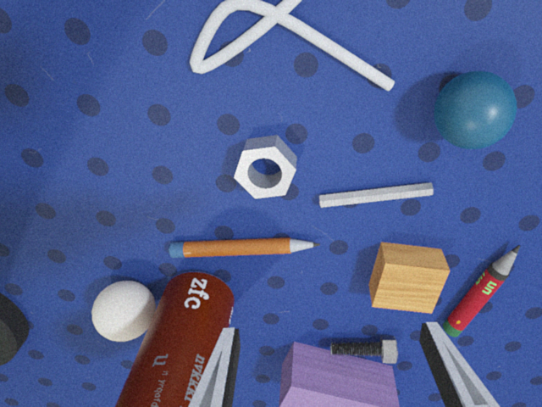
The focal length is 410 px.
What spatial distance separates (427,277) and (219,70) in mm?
184

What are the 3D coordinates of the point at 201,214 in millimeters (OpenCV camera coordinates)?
(-46, 8, 285)

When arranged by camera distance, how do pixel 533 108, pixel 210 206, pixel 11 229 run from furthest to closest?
pixel 11 229 > pixel 210 206 > pixel 533 108

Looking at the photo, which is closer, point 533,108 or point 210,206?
point 533,108

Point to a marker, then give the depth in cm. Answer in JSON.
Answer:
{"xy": [479, 293], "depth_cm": 28.6}

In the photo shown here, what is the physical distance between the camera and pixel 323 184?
26.3cm

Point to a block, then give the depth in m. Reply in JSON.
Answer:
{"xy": [407, 277], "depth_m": 0.270}

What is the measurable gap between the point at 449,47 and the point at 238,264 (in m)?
0.198

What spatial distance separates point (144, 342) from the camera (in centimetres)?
26.7

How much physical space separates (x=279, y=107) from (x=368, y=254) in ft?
0.408

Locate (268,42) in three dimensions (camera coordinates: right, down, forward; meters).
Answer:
(-0.001, -0.085, 0.219)

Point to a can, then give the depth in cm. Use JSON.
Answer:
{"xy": [179, 342], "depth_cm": 25.6}

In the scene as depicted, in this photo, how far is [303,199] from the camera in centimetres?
27.1

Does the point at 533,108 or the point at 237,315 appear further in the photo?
the point at 237,315

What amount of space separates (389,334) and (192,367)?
0.555 feet

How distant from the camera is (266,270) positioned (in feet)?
1.009

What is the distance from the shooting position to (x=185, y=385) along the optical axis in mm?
236

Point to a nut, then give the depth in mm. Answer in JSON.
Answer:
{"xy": [262, 181], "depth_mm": 256}

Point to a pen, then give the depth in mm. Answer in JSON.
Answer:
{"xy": [237, 247], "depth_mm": 285}

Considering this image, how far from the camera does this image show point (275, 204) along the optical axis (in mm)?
275

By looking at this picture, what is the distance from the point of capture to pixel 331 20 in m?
0.210

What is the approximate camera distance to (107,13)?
220 millimetres

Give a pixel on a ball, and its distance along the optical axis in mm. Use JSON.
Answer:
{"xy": [475, 109], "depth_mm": 190}
